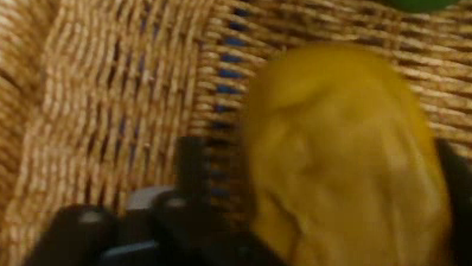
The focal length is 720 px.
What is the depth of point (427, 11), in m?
0.218
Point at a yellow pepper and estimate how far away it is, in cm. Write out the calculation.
Pixel: (349, 198)
Opposite edges: (248, 174), (437, 156)
Size in the image = √((437 − 248)² + (174 − 156)²) = 190 px
Actual size ≈ 4.2 cm
Depth = focal length × actual size / size in the image = 720 × 4.2 / 190 = 15.9 cm
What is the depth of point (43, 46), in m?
0.187
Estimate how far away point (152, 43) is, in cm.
22.5
